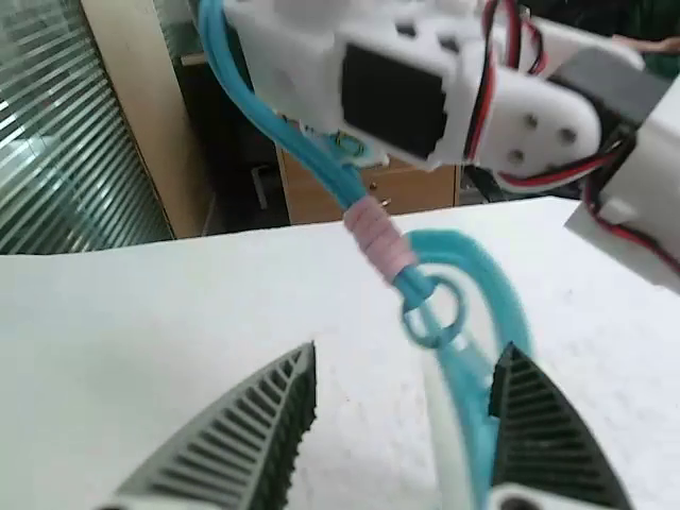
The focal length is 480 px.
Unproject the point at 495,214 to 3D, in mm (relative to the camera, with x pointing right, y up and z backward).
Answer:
(194, 52, -604)

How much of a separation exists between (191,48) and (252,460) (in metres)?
1.738

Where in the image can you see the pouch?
(499, 308)

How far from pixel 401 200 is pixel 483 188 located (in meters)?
0.819

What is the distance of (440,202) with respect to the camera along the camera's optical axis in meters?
1.454

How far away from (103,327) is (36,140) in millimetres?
489

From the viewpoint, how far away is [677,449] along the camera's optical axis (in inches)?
13.29

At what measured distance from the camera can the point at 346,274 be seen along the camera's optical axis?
0.535 m

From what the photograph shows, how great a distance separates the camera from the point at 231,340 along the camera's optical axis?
1.534 feet

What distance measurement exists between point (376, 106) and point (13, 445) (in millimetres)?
416

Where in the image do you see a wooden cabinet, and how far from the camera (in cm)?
(404, 191), 141.2 cm

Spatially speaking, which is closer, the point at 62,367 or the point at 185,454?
the point at 185,454

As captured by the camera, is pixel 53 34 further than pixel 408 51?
Yes

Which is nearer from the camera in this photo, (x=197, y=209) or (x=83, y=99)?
(x=83, y=99)

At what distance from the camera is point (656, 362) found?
15.77 inches

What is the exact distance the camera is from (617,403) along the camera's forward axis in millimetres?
373

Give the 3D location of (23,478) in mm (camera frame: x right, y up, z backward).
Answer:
(-243, -171, -365)

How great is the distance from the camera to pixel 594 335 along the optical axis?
432 millimetres

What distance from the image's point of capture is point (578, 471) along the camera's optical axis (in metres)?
0.083
